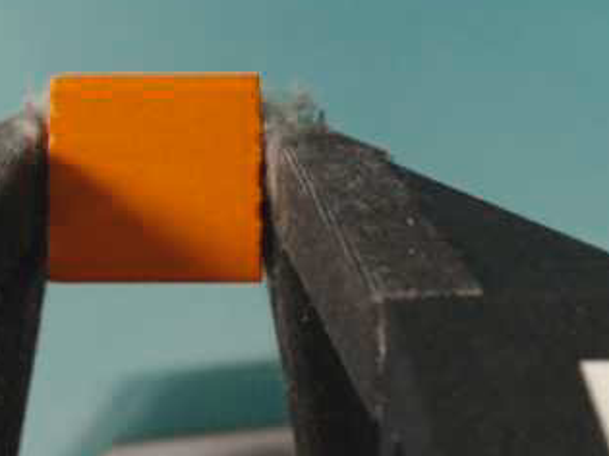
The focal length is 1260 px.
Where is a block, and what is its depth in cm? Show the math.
Pixel: (153, 178)
Edges: (49, 177), (261, 177)
Size in the image = 261 - 49 = 212 px
Actual size ~ 2.3 cm
Depth = focal length * actual size / size in the image = 1260 * 2.3 / 212 = 13.7 cm
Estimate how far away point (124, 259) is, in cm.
13.6
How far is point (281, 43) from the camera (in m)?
0.355
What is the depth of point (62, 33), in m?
0.360
